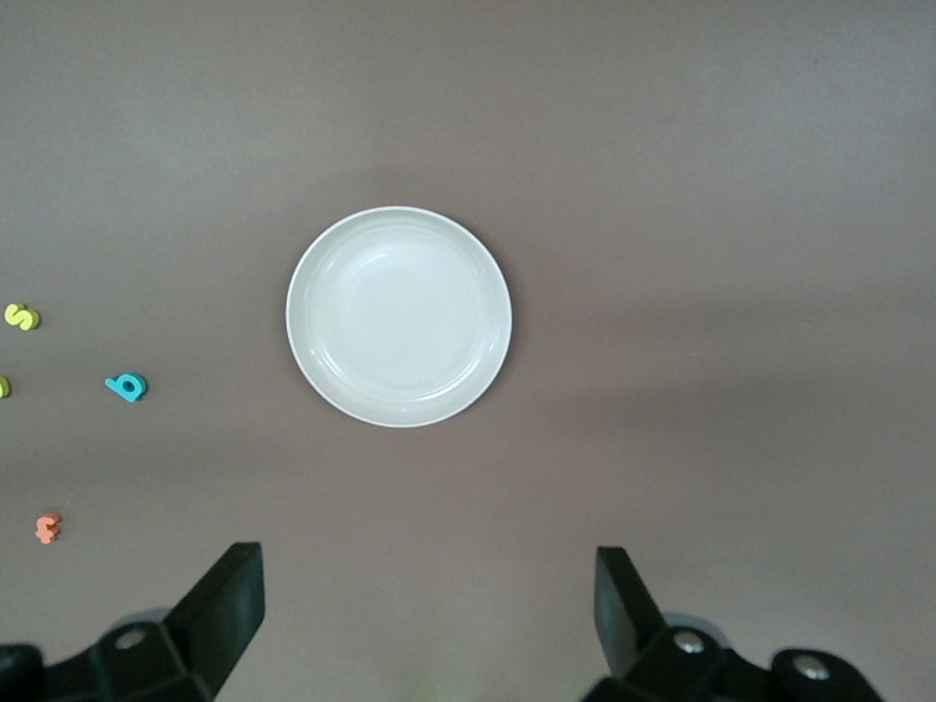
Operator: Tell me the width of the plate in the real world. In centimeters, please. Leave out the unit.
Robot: 19.8
